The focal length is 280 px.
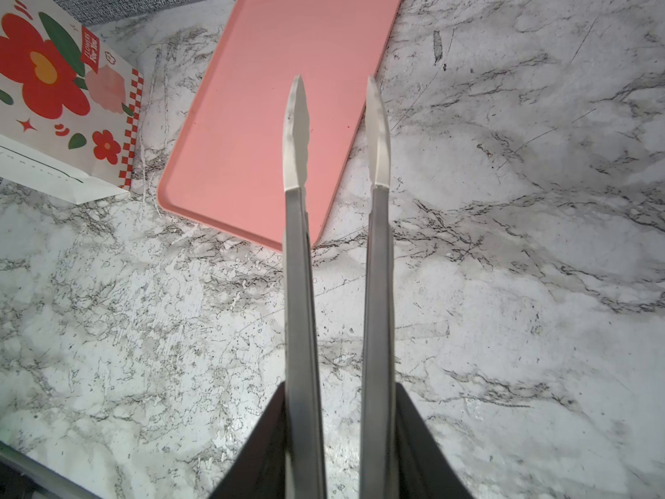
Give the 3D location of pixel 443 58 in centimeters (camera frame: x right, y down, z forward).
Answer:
(13.2, -21.2, 31.8)

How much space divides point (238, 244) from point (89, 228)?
11.35 inches

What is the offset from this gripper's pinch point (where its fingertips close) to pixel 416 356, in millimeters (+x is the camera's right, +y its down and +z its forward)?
(78, 48, 173)

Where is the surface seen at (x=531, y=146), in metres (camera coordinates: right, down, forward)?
(0.200, -0.097, 0.269)

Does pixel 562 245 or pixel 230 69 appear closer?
pixel 562 245

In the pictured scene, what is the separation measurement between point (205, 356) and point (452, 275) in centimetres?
29.6

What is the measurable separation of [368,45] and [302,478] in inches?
16.39

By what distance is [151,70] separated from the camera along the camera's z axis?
497 mm

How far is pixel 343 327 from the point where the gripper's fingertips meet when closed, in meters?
0.204

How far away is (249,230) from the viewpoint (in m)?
0.359

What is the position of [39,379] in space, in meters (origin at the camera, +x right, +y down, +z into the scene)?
(-0.426, 0.177, 0.430)

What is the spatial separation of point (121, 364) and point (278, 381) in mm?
231

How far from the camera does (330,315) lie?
305 mm

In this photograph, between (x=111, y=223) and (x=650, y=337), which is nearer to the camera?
(x=650, y=337)

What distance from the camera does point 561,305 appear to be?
238 mm

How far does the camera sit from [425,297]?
0.276 meters

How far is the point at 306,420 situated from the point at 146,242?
1.419ft

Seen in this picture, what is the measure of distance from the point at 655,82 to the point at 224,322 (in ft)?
1.637

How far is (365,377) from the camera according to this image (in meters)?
0.082

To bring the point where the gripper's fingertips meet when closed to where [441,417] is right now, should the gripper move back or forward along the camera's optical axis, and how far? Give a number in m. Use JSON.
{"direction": "forward", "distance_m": 0.157}

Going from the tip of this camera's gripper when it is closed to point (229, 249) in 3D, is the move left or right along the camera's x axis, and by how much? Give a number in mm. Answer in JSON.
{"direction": "left", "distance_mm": 134}

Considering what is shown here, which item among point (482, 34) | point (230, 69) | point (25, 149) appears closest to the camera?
point (482, 34)

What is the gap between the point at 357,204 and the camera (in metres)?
0.319

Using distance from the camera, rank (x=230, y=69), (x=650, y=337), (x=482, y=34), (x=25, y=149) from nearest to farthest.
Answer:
(x=650, y=337)
(x=482, y=34)
(x=25, y=149)
(x=230, y=69)

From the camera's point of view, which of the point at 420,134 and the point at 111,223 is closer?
the point at 420,134

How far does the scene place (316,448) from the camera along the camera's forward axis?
7.5cm

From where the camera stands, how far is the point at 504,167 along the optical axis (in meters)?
0.274
